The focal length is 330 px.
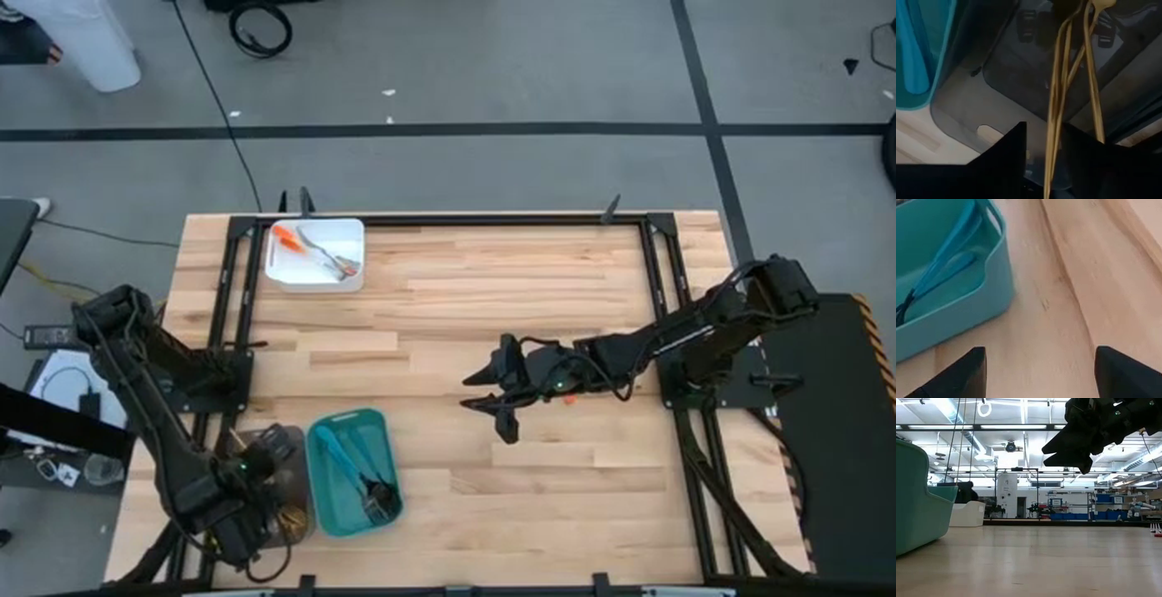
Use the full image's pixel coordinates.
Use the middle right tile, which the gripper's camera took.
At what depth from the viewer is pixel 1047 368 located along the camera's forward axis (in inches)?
10.29

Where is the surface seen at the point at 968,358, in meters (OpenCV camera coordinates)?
(-0.017, 0.017, 0.092)

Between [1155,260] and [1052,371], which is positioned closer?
[1052,371]

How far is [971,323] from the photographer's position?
0.291 metres

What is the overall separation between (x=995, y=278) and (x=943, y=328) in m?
0.064

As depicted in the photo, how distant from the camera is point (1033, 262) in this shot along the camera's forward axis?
351 millimetres

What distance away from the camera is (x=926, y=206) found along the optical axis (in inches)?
13.27

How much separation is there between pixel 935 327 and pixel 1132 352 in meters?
0.160

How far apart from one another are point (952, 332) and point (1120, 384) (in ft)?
0.724

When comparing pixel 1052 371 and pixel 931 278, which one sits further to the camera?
pixel 931 278

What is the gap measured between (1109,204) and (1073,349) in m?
0.204

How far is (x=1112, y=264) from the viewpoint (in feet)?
1.060

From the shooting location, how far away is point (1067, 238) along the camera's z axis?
367 millimetres

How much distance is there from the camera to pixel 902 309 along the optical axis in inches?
12.53

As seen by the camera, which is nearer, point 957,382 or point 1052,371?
point 957,382

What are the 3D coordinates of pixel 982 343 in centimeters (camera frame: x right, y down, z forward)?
(-4.2, 4.1, 29.3)

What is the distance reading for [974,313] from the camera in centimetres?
28.1

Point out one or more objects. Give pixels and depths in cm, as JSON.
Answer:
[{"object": "teal tray", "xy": [896, 345], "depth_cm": 26.8}]
